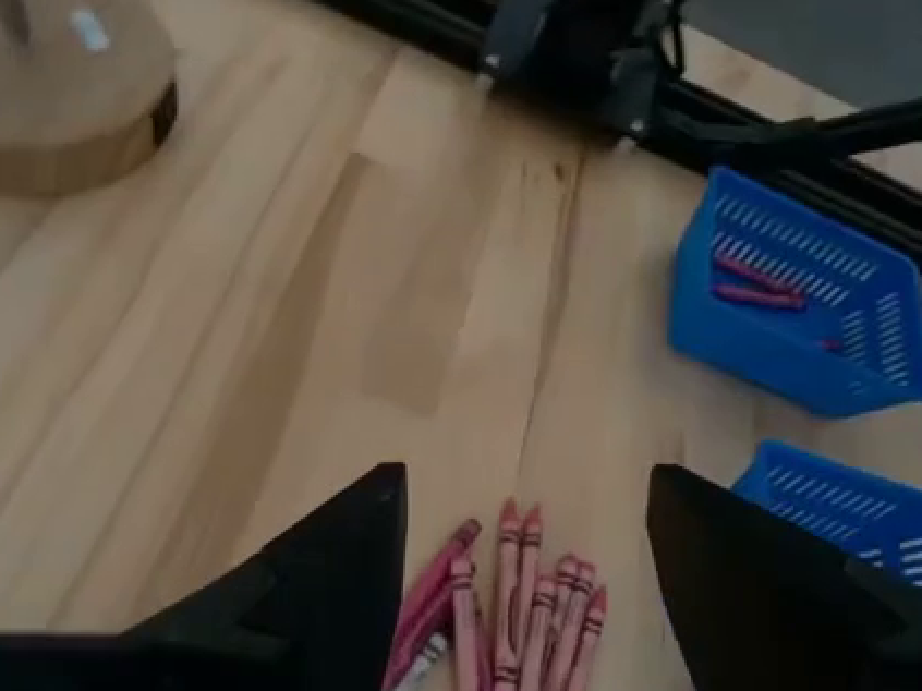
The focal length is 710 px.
To line the gripper up with the magenta crayon at (591, 624), it should move 4 centimeters right and 16 centimeters down.
The gripper's remaining advance to be level with the magenta crayon at (591, 624) is 17 centimeters.
